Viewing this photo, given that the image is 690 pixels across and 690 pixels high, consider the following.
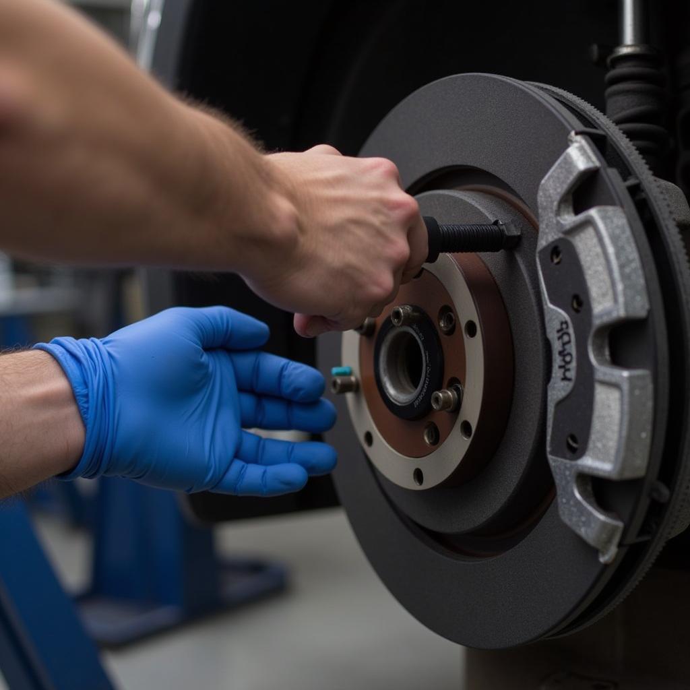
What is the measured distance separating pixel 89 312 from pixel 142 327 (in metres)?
2.24

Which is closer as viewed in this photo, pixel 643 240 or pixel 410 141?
pixel 643 240

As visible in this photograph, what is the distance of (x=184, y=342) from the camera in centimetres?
80

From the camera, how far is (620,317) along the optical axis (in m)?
0.51

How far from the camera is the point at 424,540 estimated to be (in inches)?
29.6

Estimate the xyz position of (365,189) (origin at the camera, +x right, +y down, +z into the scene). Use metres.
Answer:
(0.02, -0.12, 0.62)

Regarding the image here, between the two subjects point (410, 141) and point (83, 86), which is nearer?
point (83, 86)

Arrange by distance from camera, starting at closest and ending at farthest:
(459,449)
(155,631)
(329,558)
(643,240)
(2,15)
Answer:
(2,15)
(643,240)
(459,449)
(155,631)
(329,558)

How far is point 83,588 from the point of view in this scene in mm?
1924

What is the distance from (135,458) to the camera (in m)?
0.76

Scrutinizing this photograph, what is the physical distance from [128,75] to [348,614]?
4.89 ft

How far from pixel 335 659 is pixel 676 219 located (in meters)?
1.18

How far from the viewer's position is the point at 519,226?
0.63 m

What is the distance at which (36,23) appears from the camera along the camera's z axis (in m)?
0.40

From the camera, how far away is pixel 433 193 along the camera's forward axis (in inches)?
28.0

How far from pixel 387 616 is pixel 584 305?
1.32 metres

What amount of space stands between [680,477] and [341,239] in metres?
0.29

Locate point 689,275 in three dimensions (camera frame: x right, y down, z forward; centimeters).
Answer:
(24, -5, 54)

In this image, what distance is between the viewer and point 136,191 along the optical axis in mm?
458

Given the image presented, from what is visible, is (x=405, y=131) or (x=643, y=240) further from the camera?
(x=405, y=131)

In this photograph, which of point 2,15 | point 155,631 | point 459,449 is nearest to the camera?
point 2,15

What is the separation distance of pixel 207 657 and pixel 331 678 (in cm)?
29

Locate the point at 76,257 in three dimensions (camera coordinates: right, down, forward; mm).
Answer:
(-163, -53, 476)
